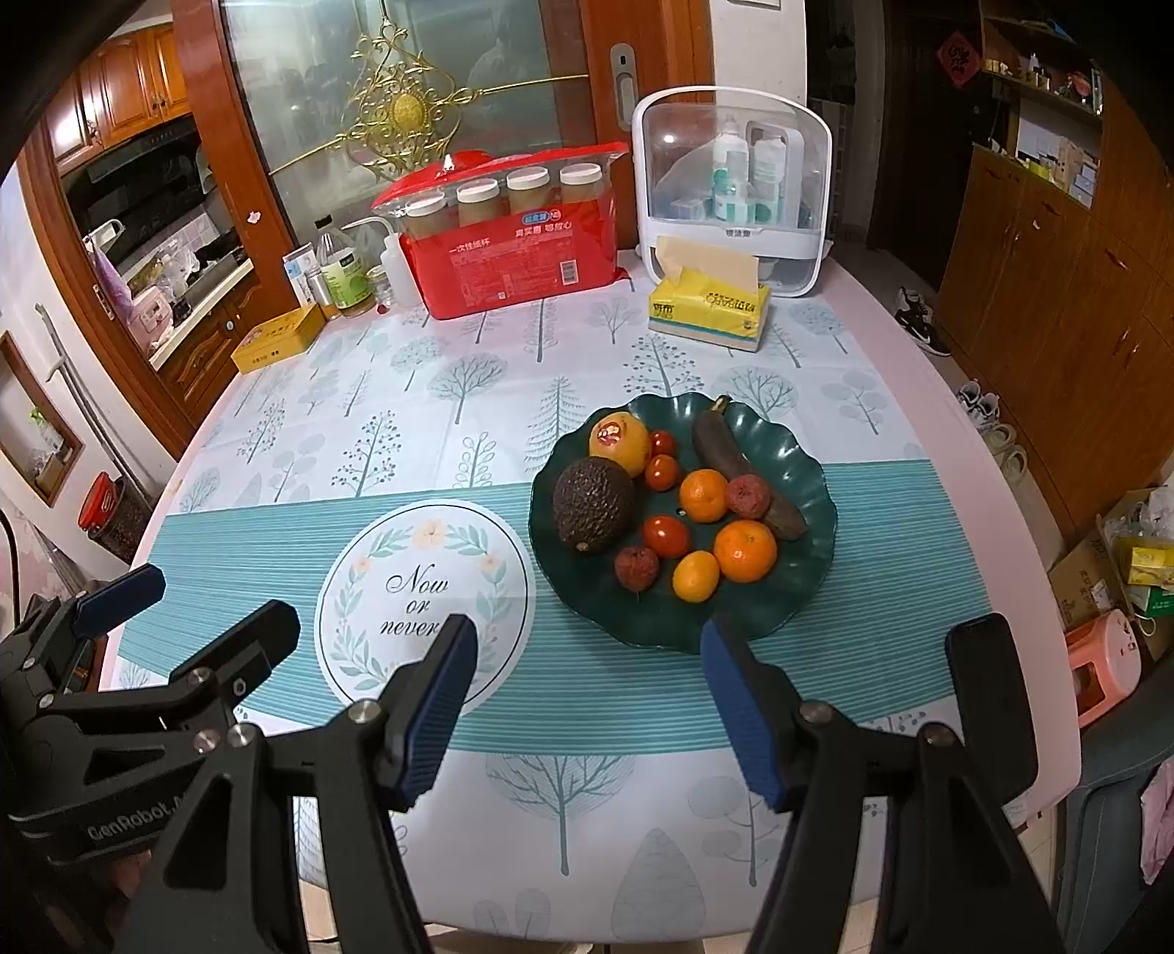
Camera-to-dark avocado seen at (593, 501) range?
Approx. 31.0 centimetres
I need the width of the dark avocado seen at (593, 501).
Approx. 5.8 centimetres
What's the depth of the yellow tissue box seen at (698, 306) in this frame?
Approx. 46.5 centimetres
